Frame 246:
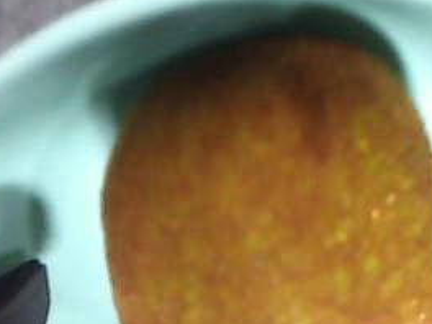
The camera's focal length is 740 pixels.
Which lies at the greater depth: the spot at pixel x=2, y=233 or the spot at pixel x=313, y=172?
The spot at pixel x=2, y=233.
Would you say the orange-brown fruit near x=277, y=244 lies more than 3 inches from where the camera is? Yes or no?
Yes.
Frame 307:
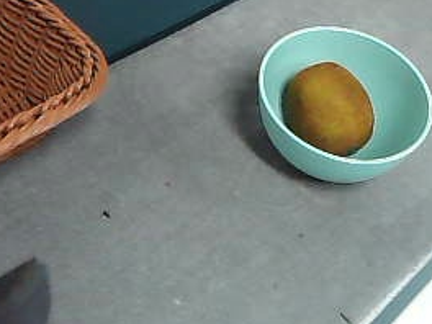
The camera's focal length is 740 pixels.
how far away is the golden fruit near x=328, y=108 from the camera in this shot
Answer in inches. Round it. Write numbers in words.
Nineteen inches.
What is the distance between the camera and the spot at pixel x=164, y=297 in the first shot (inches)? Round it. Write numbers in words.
Four inches.
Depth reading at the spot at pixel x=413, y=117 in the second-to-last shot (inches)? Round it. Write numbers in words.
Four inches.
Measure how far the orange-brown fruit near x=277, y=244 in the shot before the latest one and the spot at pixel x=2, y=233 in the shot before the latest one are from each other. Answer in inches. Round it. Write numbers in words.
Two inches.
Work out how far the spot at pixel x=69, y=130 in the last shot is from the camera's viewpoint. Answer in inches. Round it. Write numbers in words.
Twenty inches.
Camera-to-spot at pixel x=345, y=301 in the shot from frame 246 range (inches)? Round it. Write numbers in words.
Four inches.
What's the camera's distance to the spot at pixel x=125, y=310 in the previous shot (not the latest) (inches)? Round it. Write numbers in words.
Five inches.
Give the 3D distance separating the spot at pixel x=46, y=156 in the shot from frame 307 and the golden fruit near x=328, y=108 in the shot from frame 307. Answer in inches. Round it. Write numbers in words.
Seven inches.
